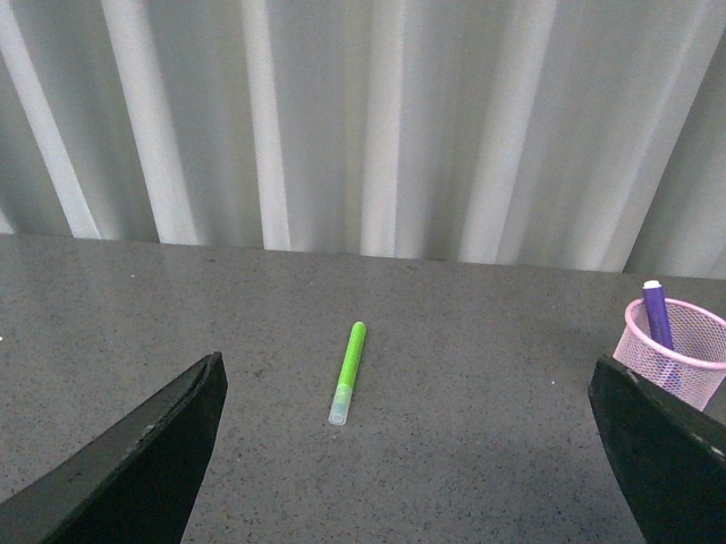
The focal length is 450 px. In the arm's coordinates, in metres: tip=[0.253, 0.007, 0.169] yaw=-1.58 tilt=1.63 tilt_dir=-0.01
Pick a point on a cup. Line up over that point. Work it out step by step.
Cup: pixel (677, 365)
Where the gripper would land: below the image
Offset right in the image: about 0.248 m
Offset up in the image: about 0.207 m
Image right, in the arm's axes = (cos(yaw), sin(yaw)) = (cos(-1.58), sin(-1.58)) = (-0.009, -1.000)
Image up, in the arm's axes = (-sin(yaw), cos(yaw)) = (1.000, -0.009)
Move = offset right * image right + offset up * image up = 0.248 * (-0.009, -1.000) + 0.207 * (1.000, -0.009) = (0.205, -0.250) m
Goal = tip + move = (0.253, 0.007) + (0.205, -0.250) = (0.458, -0.243) m
Length of the move = sqrt(0.205^2 + (-0.250)^2) = 0.323 m
Lined up already (within 0.02 m)? 0.323 >= 0.02, so no
